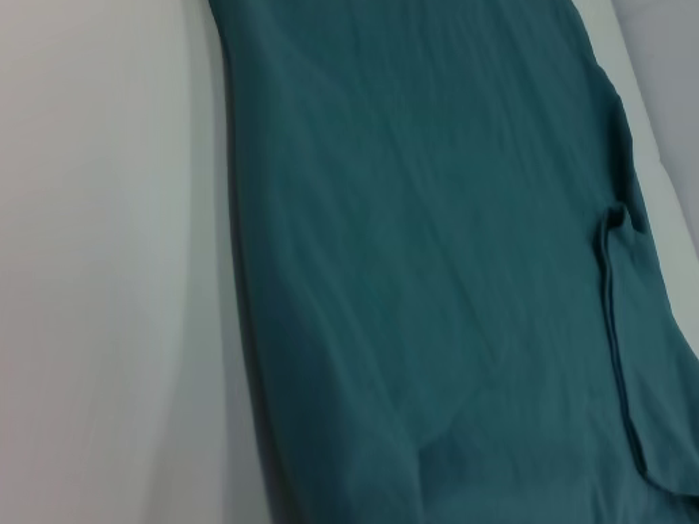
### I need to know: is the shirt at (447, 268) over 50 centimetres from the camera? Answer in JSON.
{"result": false}

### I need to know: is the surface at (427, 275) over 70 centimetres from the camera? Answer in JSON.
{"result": false}

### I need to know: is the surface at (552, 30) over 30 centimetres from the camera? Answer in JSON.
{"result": true}

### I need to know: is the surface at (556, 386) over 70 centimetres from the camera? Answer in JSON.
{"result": false}

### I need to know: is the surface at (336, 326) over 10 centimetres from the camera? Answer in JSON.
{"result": true}

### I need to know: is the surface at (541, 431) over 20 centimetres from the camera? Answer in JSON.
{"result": true}

